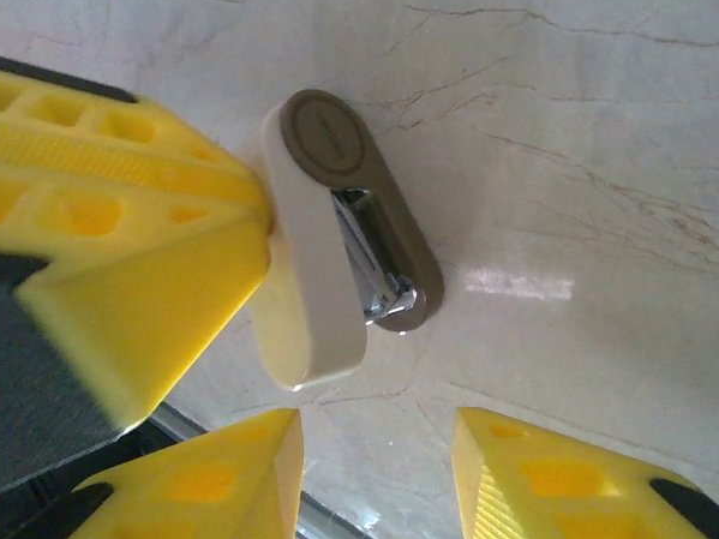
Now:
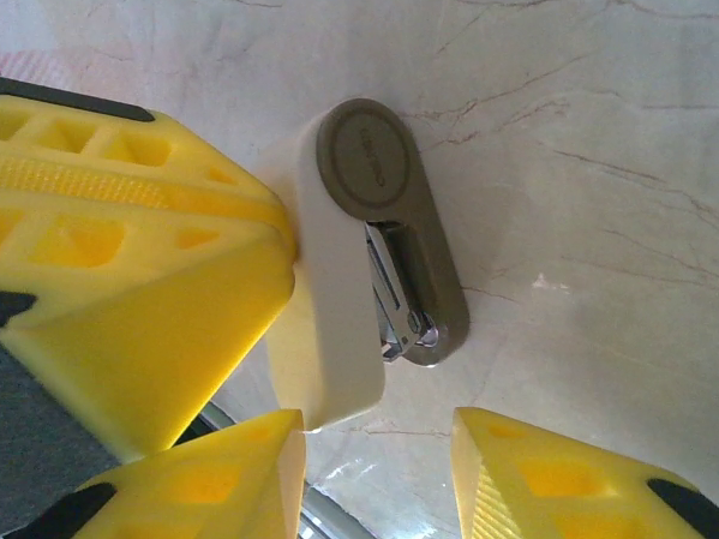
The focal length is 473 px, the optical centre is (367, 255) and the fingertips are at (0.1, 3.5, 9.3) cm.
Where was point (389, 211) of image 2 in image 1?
[352, 179]
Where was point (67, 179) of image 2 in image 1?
[64, 151]
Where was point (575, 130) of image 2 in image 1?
[501, 117]
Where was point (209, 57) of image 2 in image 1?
[169, 46]
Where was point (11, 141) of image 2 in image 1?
[6, 113]
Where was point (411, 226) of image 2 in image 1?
[373, 193]
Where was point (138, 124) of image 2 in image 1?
[124, 104]
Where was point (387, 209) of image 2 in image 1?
[350, 177]
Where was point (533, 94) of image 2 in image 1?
[468, 87]
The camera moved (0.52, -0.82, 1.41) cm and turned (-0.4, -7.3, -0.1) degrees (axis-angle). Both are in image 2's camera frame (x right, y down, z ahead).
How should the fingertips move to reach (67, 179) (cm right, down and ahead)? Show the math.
Same point in image 1: (64, 151)
Lens distortion: small
Without the rotation = (64, 151) rotated by (0.4, 7.3, 0.1) degrees = (143, 154)
Parallax in x = 143 − 67 = 76 px
Pixels from centre = 143 − 367 = -224 px
Depth = (focal length × move right − pixels from centre × move ahead) ÷ parallax = (473 × 0.52 − (-224) × 1.41) ÷ 76 = (245.96 − (-315.84)) ÷ 76 = 561.8 ÷ 76 = 7.4 cm
Right of the camera = (x − centre x) × depth ÷ focal length = (67 − 367) × 7.4 ÷ 473 = -4.7 cm
Down from the camera = (y − centre y) × depth ÷ focal length = (179 − 255) × 7.4 ÷ 473 = -1.2 cm
From the fingertips = (right, down, depth) − fingertips = (-4.7, -1.2, 7.4) − (0.1, 3.5, 9.3) = (-4.8, -4.7, -1.9) cm
Between the fingers? no
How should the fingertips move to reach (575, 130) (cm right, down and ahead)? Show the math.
Same point in image 1: (501, 117)
Lens distortion: small
Without the rotation = (501, 117) rotated by (0.4, 7.3, 0.1) degrees = (570, 107)
Parallax in y = 107 − 130 = -23 px
Pixels from centre = 107 − 255 = -148 px
Depth = (focal length × move down − pixels from centre × move ahead) ÷ parallax = (473 × (-0.82) − (-148) × 1.41) ÷ (-23) = (-387.86 − (-208.68)) ÷ (-23) = -179.18 ÷ (-23) = 7.8 cm
Right of the camera = (x − centre x) × depth ÷ focal length = (575 − 367) × 7.8 ÷ 473 = 3.4 cm
Down from the camera = (y − centre y) × depth ÷ focal length = (130 − 255) × 7.8 ÷ 473 = -2.1 cm
From the fingertips = (right, down, depth) − fingertips = (3.4, -2.1, 7.8) − (0.1, 3.5, 9.3) = (3.3, -5.6, -1.5) cm
Between the fingers? no
